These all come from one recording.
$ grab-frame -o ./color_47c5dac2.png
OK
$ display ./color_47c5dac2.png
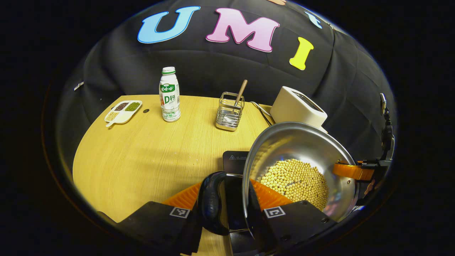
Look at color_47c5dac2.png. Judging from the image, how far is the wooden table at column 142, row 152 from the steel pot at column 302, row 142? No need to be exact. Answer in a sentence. The distance is about 40 centimeters.
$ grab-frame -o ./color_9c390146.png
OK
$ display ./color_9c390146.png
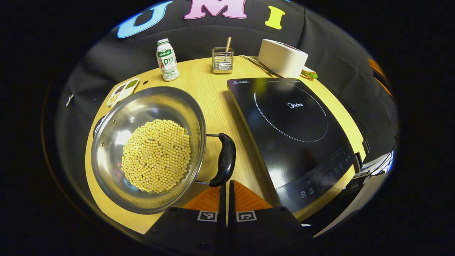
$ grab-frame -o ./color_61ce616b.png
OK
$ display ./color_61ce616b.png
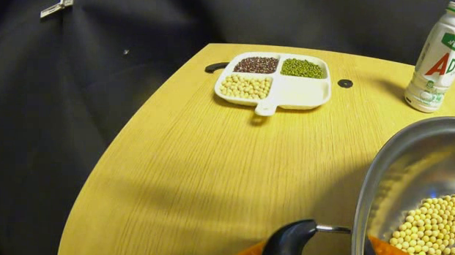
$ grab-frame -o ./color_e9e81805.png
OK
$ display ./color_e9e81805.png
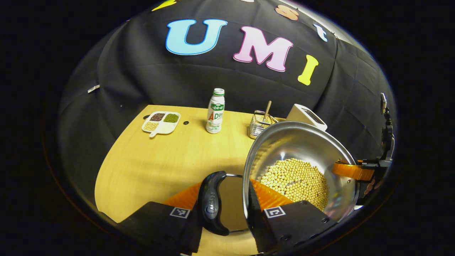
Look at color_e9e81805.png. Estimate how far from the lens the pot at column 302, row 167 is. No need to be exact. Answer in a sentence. The camera is 19 centimeters from the pot at column 302, row 167.
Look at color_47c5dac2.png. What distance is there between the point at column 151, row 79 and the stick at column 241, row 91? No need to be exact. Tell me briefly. ~50 centimeters
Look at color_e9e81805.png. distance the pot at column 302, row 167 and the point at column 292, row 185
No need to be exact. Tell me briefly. About 6 centimeters.
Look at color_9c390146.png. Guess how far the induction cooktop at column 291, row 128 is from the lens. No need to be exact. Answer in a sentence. It's about 19 centimeters away.
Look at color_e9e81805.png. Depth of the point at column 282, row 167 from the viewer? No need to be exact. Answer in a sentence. Its depth is about 19 centimeters.
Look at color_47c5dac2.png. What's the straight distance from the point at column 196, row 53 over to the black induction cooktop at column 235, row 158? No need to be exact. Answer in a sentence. I'd say 57 centimeters.
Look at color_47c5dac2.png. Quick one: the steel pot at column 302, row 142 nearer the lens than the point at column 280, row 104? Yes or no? Yes.
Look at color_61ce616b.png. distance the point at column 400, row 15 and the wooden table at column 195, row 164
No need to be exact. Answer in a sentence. It's about 59 centimeters.
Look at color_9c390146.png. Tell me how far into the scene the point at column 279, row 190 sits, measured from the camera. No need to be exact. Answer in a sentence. It's about 13 centimeters away.
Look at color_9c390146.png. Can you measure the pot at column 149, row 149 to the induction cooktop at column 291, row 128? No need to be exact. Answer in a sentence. I get 29 centimeters.
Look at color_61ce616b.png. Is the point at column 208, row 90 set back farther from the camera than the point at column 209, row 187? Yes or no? Yes.
